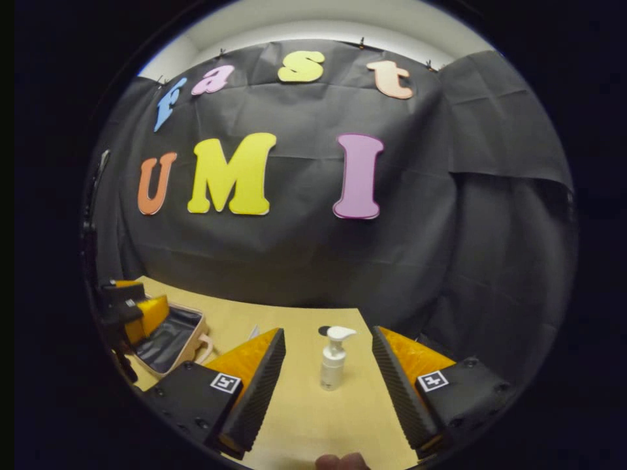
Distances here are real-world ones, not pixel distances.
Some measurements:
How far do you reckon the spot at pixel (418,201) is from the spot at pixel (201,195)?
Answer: about 0.811 metres
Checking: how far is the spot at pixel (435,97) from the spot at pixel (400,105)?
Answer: about 0.333 metres
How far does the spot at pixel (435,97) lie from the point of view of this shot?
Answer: about 0.714 metres
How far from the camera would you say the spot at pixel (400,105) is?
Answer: about 0.665 metres
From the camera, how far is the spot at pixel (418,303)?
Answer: about 0.729 metres
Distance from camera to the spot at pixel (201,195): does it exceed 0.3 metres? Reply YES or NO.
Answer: YES
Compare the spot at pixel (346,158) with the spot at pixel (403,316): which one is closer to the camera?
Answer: the spot at pixel (346,158)
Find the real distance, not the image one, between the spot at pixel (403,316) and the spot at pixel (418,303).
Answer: about 0.087 metres
